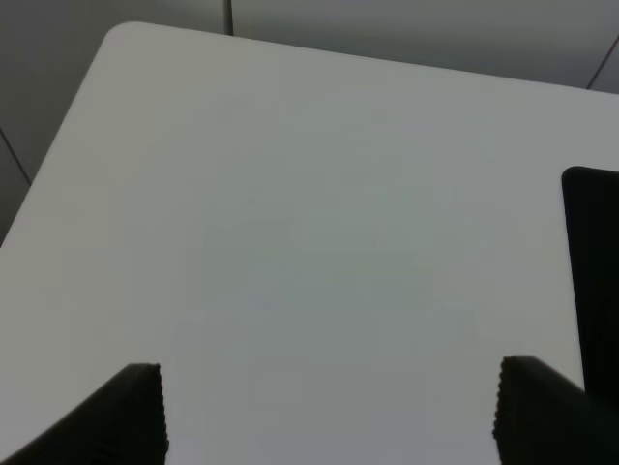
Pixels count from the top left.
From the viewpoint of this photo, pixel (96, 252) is 429 mm away.
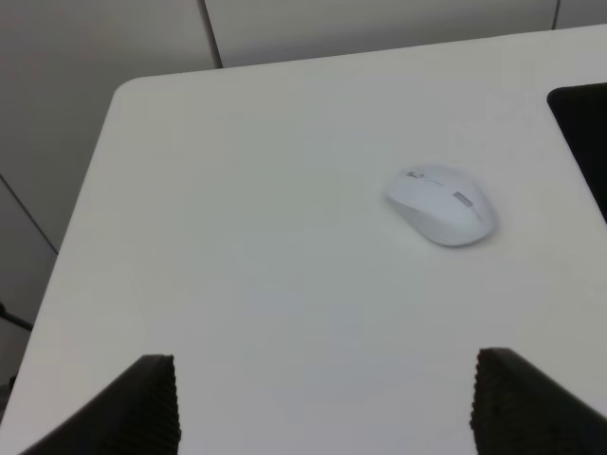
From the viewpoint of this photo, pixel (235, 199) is 520 mm away.
